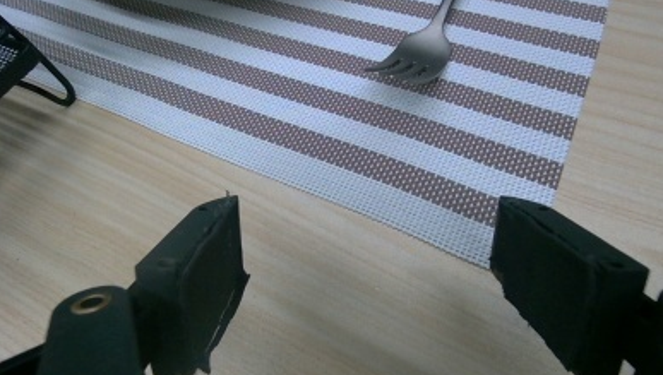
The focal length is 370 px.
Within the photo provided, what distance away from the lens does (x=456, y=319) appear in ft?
0.372

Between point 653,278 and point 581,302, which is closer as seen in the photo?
point 581,302

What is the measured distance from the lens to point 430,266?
12.2 cm

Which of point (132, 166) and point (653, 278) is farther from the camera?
point (132, 166)

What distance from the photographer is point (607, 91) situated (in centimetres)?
14.7

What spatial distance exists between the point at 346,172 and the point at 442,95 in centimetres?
5.3

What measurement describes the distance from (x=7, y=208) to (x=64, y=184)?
0.077 ft

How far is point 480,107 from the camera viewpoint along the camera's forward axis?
15.0 cm

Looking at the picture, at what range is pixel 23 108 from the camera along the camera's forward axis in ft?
0.589

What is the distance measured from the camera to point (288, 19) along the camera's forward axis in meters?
0.189

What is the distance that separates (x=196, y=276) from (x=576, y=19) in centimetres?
19.2

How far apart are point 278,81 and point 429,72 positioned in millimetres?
66

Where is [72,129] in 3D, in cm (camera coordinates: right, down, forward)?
(-11.8, -2.7, 17.0)

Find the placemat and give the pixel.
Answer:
(314, 91)

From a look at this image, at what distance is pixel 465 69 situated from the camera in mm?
160

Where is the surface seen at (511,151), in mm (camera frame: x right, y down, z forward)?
(67, -13, 139)

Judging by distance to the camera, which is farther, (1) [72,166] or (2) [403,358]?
(1) [72,166]

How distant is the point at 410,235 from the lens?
12.8 cm
